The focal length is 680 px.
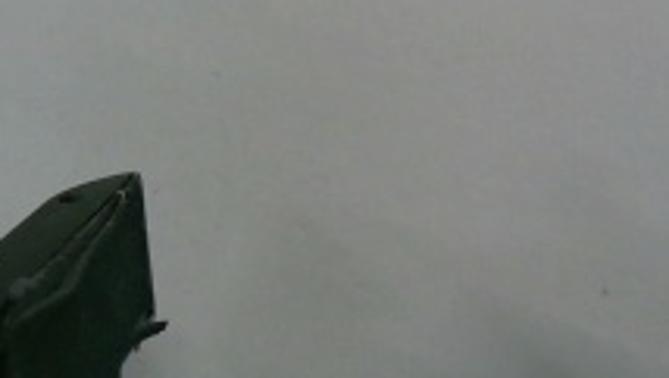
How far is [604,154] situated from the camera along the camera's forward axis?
150mm

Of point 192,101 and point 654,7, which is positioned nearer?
point 192,101

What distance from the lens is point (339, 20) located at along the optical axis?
0.529 feet

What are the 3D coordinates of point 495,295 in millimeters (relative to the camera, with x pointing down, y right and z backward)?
(21, 32, -134)

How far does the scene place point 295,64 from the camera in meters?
0.155

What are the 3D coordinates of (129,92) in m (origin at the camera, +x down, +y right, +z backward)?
(-0.021, -0.044, -0.148)

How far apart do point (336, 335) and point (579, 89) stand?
0.271ft

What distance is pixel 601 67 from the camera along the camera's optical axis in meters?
0.161

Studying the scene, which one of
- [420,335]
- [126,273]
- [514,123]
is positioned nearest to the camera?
[126,273]

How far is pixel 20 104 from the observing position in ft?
0.475

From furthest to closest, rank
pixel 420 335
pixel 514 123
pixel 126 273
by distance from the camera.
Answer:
pixel 514 123
pixel 420 335
pixel 126 273

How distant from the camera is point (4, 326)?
0.064 m

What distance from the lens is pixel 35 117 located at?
14.4 cm

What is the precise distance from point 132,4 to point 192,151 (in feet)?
0.138

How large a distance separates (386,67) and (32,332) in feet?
0.350

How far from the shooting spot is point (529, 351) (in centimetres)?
12.9

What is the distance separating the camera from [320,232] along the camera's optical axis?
0.137 m

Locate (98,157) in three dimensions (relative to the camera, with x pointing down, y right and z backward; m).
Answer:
(-0.006, -0.048, -0.141)

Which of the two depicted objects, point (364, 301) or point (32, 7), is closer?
point (364, 301)

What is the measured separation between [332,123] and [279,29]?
2.8cm

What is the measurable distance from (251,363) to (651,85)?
11.3cm

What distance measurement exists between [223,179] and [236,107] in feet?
0.058
